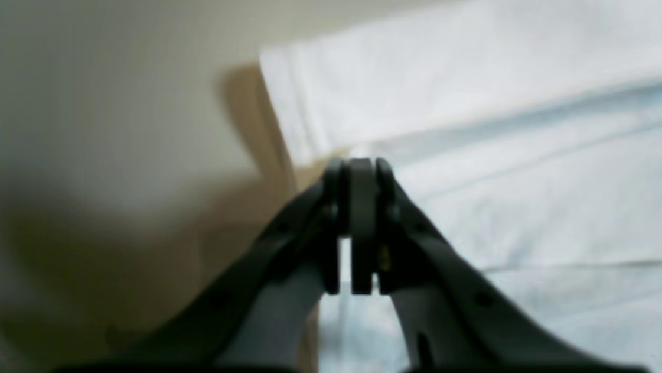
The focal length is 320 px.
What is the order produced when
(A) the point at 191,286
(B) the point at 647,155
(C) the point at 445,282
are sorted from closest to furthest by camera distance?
1. (C) the point at 445,282
2. (B) the point at 647,155
3. (A) the point at 191,286

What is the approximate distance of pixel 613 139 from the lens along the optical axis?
0.440 ft

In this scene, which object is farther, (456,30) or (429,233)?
(456,30)

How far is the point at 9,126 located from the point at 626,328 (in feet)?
1.153

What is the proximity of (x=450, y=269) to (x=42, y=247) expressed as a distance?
0.245m

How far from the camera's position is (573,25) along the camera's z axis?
13.1 cm

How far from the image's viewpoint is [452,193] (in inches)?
5.97

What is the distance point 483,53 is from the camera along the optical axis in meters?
0.142

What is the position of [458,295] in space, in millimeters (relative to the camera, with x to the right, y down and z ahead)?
(25, 22, 61)

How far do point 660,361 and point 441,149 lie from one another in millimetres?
151

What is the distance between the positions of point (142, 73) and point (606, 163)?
0.233 metres

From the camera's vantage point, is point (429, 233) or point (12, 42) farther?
point (12, 42)

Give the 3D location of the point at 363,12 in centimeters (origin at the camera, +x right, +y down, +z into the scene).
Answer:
(1.5, -8.1, 15.0)

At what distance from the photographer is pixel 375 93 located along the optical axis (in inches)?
6.04

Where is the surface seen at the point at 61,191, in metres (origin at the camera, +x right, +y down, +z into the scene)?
(-0.157, 0.003, 0.198)

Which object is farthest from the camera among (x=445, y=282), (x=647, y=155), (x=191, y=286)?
(x=191, y=286)

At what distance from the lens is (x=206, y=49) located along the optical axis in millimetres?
169

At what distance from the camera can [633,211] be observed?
0.136 meters

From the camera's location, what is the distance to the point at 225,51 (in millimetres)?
167

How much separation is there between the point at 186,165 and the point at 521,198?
0.568ft

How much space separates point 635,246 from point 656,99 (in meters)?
0.067

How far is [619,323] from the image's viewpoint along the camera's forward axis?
0.143 m
